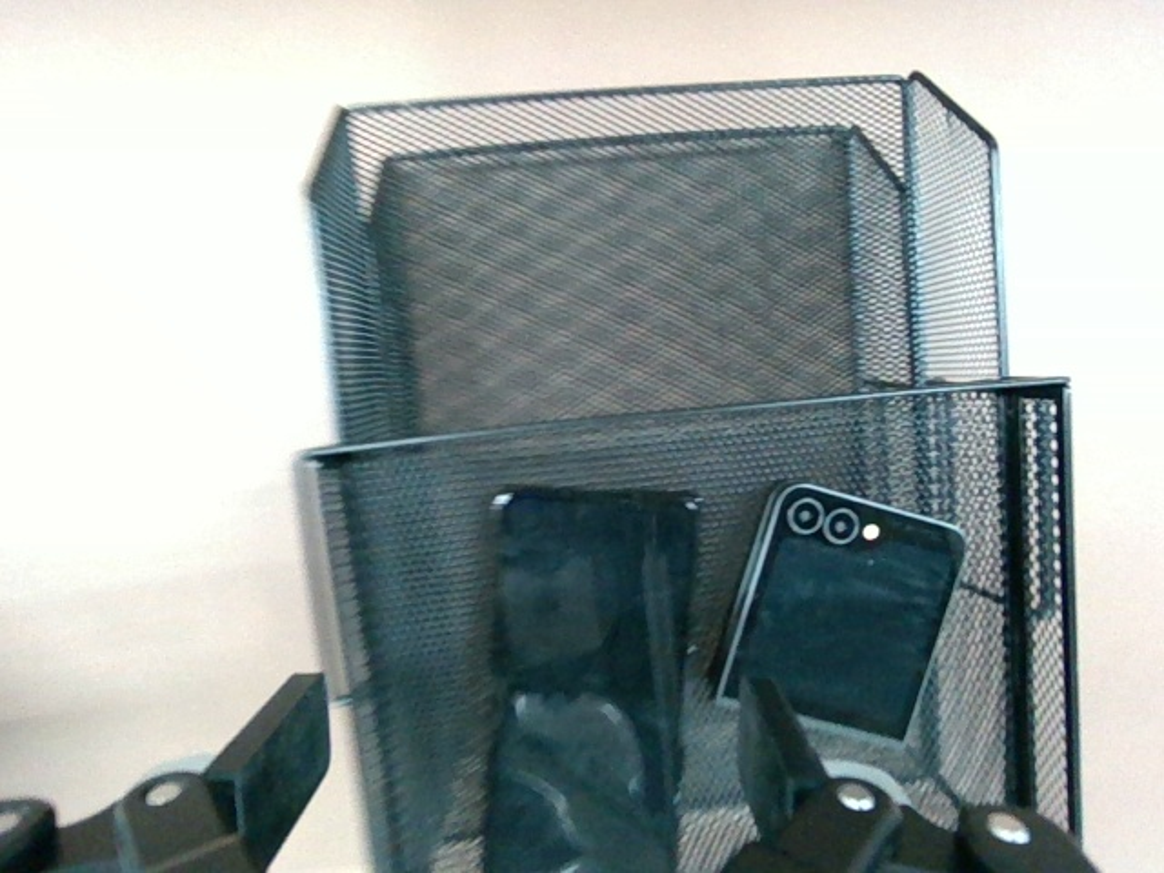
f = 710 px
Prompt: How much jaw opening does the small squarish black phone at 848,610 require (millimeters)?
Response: 70 millimeters

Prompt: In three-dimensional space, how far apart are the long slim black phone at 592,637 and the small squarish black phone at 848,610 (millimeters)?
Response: 89 millimeters

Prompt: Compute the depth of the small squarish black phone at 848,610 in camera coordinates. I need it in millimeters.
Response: 241 millimeters

